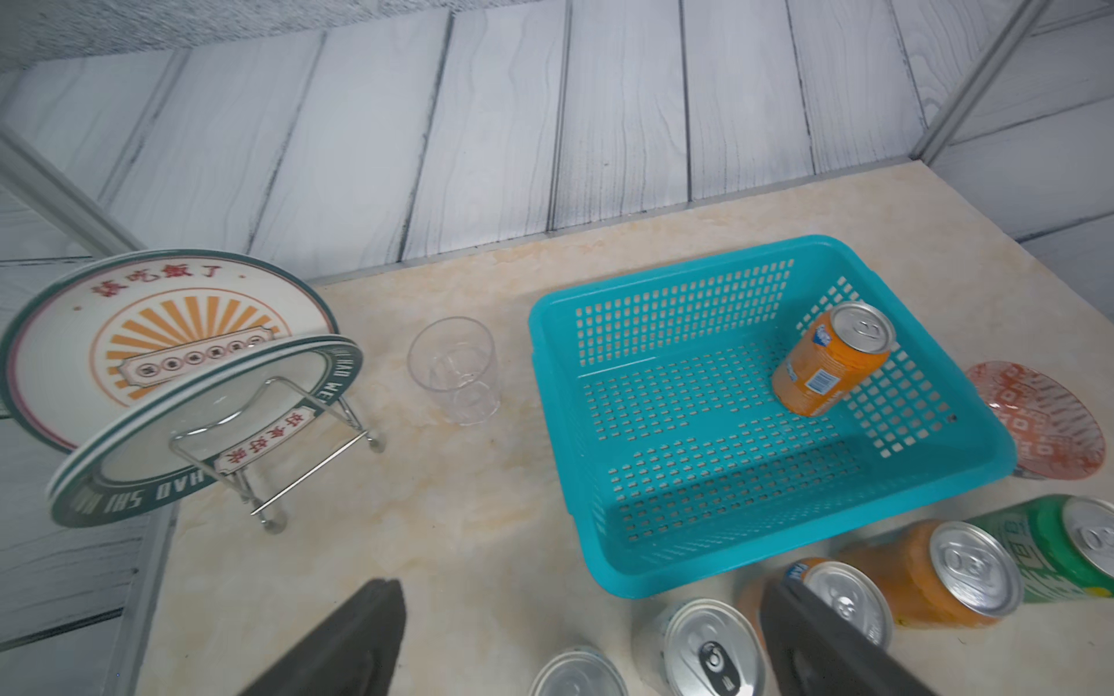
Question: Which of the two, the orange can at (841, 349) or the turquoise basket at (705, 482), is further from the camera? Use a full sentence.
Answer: In this photo, of the orange can at (841, 349) and the turquoise basket at (705, 482), the more distant one is the turquoise basket.

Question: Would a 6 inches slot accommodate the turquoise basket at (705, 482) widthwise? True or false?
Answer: false

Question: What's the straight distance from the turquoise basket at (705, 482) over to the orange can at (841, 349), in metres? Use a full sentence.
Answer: The distance of the turquoise basket at (705, 482) from the orange can at (841, 349) is about 0.166 metres.

